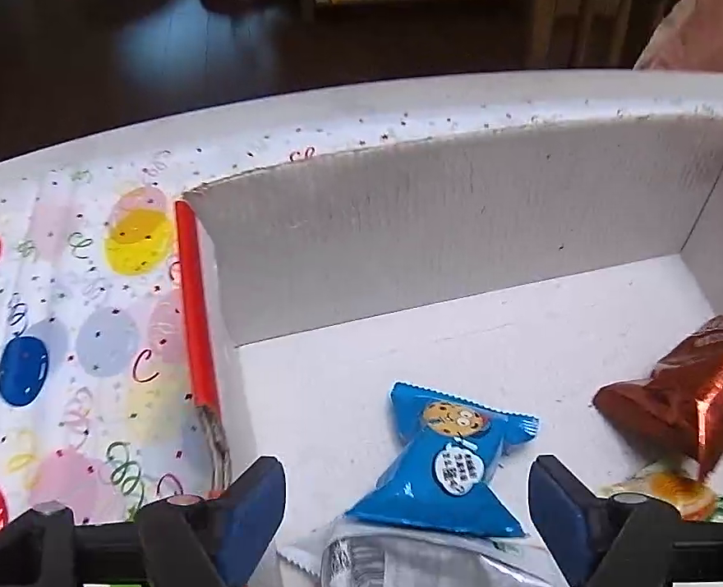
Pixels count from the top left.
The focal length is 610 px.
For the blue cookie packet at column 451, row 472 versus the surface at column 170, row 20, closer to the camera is the blue cookie packet at column 451, row 472.
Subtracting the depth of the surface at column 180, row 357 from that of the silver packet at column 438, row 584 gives -0.10 meters.
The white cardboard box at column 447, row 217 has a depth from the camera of 0.28 meters.
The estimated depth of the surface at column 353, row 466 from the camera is 0.28 meters.
